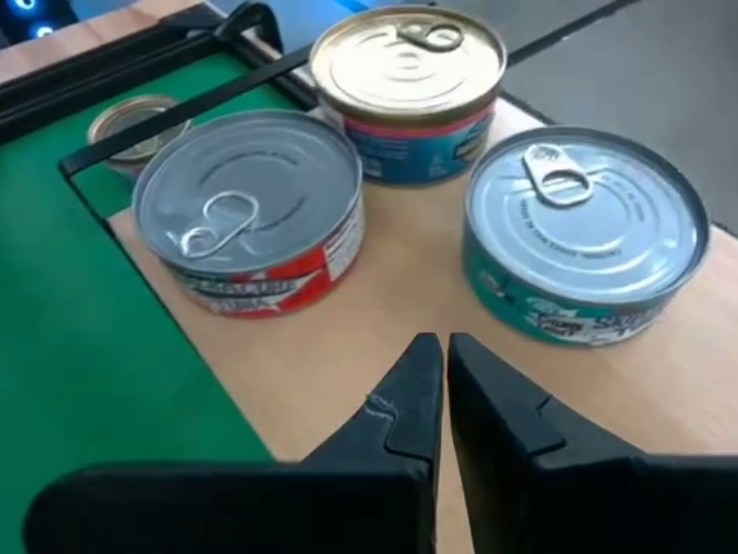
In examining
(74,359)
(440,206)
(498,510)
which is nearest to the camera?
(498,510)

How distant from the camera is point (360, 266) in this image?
0.670 feet

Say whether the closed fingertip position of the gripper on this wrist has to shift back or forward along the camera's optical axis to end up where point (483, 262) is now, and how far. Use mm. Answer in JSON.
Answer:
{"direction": "forward", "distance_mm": 61}

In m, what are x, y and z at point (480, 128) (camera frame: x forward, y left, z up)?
(0.211, -0.048, 0.064)

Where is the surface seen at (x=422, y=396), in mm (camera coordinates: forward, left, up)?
(75, -8, -18)

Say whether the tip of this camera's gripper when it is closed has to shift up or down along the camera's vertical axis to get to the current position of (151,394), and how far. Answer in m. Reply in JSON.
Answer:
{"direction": "down", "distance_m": 0.060}

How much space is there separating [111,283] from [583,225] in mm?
355

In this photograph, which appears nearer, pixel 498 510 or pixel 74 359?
pixel 498 510

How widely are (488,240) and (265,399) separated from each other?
0.306 feet

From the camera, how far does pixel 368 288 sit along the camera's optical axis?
19.8 centimetres

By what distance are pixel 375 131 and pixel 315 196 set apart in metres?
0.039

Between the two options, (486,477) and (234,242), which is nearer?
(486,477)

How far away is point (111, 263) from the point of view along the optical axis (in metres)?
0.409

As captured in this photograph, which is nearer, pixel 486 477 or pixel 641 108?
pixel 486 477

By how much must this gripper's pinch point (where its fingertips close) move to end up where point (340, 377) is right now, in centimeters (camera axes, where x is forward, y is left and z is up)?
(6.9, 2.8, -1.7)

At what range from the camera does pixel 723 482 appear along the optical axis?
1.30 inches

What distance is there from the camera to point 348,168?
0.193m

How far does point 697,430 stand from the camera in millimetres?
155

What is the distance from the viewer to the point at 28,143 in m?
0.507

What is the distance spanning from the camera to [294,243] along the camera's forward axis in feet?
0.570

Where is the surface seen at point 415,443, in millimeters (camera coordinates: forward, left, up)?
(62, -6, -21)

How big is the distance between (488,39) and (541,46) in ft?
6.800

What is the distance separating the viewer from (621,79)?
188.2 cm

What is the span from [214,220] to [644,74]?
7.209ft

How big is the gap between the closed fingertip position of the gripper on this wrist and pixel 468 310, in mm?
82

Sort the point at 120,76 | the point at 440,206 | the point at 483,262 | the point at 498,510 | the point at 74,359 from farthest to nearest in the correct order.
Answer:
1. the point at 120,76
2. the point at 74,359
3. the point at 440,206
4. the point at 483,262
5. the point at 498,510

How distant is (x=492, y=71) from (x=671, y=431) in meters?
0.153
